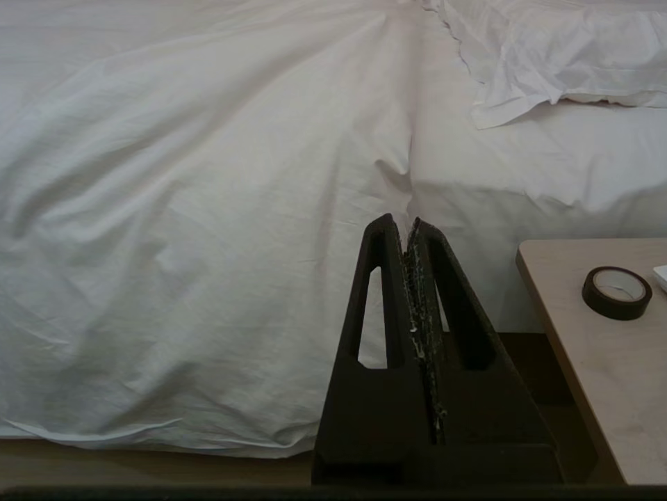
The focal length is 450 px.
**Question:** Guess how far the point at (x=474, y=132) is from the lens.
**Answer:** 54 cm

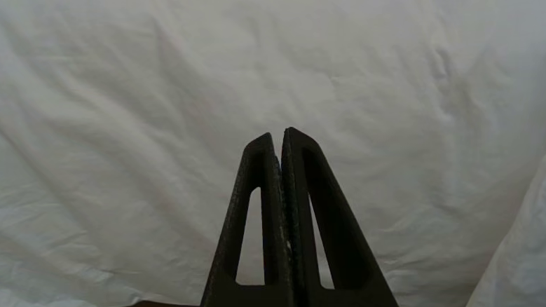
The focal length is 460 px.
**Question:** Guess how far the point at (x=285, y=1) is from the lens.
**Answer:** 51 cm

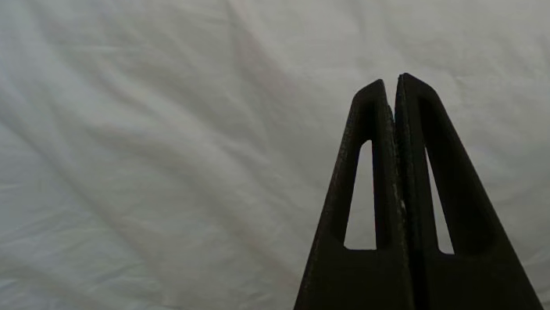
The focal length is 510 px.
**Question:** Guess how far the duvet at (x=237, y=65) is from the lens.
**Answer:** 43 cm

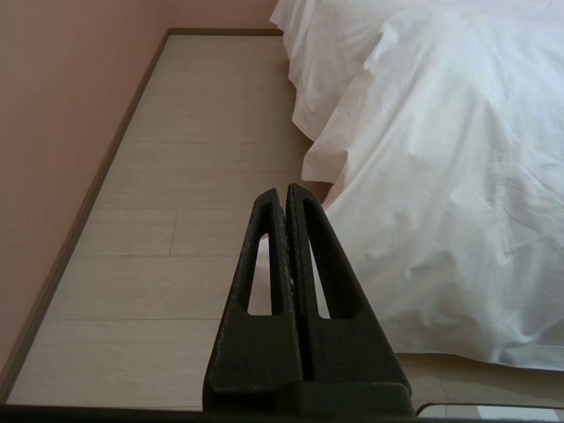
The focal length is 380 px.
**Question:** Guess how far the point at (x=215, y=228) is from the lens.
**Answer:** 113 cm

